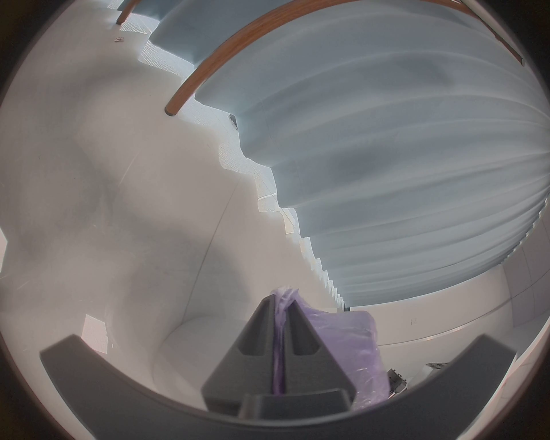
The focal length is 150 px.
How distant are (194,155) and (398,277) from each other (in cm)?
132.1

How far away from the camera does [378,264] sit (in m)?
0.752

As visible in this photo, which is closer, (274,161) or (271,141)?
(271,141)

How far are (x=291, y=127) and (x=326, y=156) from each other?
6.28 inches

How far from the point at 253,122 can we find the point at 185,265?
333 mm

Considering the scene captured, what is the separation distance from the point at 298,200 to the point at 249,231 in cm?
17.9

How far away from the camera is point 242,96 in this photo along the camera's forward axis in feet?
0.925

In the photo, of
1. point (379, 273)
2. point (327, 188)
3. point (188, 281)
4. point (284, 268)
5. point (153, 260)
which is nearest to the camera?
point (153, 260)

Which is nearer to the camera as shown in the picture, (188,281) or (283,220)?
(188,281)

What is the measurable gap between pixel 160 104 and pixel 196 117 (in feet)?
0.298

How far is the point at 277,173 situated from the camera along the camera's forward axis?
1.539ft

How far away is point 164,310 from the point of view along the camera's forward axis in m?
0.156

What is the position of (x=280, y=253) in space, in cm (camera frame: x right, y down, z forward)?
(1.8, 11.2, 50.0)

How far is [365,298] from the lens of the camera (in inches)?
49.27

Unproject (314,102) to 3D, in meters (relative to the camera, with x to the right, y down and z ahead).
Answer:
(0.080, -0.239, 0.244)

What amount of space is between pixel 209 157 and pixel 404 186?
632 millimetres

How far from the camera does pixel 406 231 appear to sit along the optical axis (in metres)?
0.528

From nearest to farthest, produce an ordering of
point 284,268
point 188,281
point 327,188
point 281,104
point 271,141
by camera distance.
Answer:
point 188,281, point 281,104, point 271,141, point 327,188, point 284,268

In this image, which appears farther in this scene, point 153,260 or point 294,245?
point 294,245

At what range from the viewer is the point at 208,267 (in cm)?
24.7

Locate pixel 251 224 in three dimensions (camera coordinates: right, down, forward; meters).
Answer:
(-0.062, 0.010, 0.391)

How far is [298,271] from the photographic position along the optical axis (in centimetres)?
60.0

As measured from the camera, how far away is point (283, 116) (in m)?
0.277
